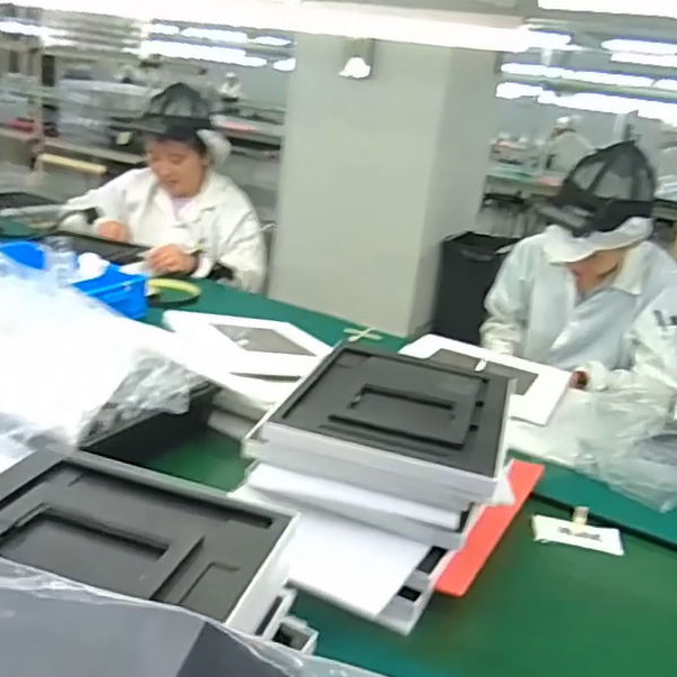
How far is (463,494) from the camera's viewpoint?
0.70 metres

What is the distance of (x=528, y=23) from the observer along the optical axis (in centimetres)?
81.7

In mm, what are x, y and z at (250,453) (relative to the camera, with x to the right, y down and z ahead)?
(-96, 125, 763)

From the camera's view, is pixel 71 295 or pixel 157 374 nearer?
pixel 157 374

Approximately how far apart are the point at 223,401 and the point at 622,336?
87.9cm

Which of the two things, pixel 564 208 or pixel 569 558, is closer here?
pixel 569 558

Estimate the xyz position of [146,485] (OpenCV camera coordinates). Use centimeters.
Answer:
(-17.1, 13.1, 62.3)

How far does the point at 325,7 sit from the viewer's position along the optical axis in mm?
918

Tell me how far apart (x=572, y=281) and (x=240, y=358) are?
0.80 meters

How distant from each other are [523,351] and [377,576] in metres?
1.01

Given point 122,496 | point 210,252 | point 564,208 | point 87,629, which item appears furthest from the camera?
point 210,252

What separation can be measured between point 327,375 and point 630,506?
0.46 m

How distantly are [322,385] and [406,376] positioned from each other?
12.2 cm

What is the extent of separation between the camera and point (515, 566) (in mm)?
860

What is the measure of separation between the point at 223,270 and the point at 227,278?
0.078 feet

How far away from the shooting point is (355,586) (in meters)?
0.66

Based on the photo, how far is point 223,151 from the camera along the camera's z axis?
6.106 feet

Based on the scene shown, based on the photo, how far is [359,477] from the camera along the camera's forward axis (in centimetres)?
72.8

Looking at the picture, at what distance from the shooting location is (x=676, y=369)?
1395 mm

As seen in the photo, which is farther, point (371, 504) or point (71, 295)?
point (71, 295)

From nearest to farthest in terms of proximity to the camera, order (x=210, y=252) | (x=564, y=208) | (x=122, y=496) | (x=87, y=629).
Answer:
(x=87, y=629) → (x=122, y=496) → (x=564, y=208) → (x=210, y=252)

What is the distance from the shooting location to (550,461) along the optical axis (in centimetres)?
105.5

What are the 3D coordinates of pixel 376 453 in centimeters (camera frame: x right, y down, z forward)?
(4.0, 11.9, 72.5)
